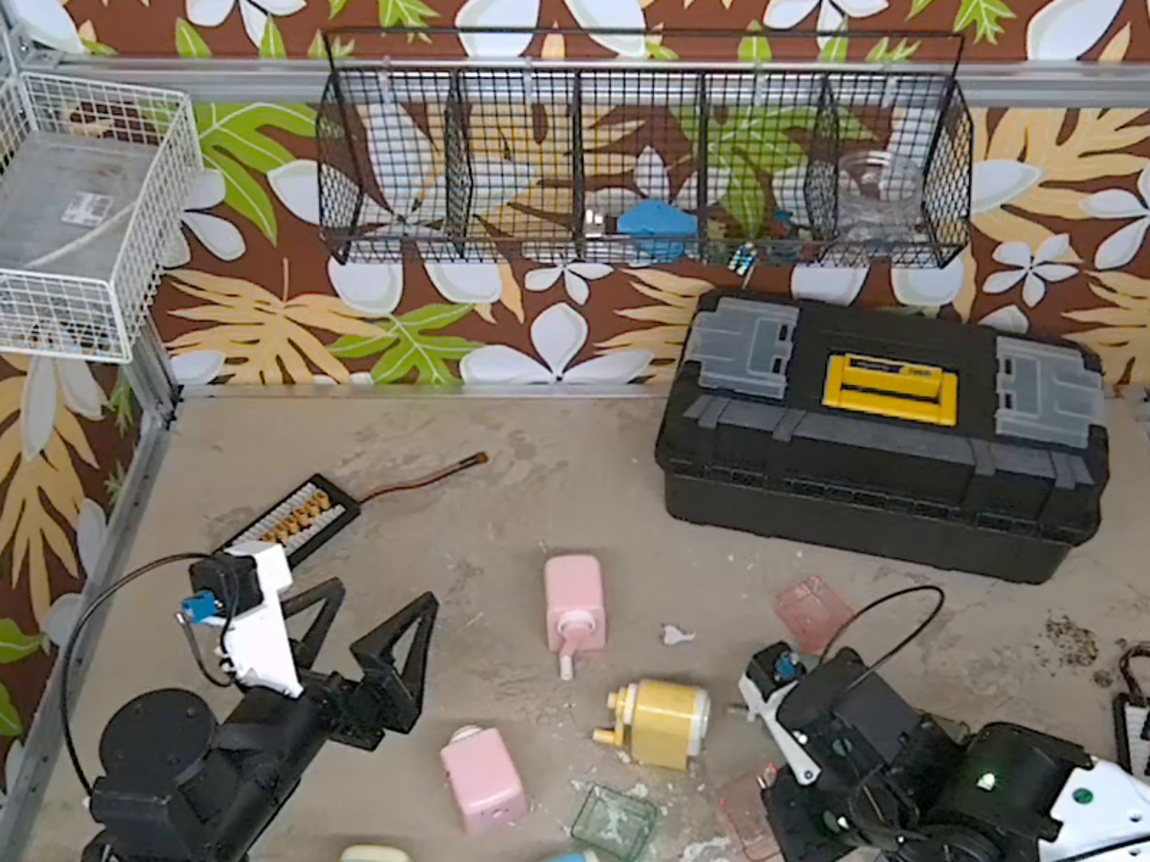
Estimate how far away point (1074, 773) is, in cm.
55.7
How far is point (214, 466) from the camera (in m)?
1.179
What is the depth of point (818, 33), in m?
0.933
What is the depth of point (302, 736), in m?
0.629
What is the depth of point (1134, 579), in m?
1.067
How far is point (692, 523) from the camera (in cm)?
110.0
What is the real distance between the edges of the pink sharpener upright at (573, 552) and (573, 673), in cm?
11.4
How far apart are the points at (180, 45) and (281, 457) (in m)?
0.433
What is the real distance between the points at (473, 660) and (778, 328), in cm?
43.8
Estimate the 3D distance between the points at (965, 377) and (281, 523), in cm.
69.8
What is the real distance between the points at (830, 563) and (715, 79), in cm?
48.1
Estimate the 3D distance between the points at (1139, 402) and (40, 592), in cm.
122.4
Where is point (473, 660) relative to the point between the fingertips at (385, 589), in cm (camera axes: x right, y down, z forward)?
2.0, 9.4, 29.9
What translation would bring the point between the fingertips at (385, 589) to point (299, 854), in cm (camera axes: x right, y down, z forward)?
-11.1, 23.9, 17.8
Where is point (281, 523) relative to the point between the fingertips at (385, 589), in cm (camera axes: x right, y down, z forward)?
-18.8, -3.5, 37.3
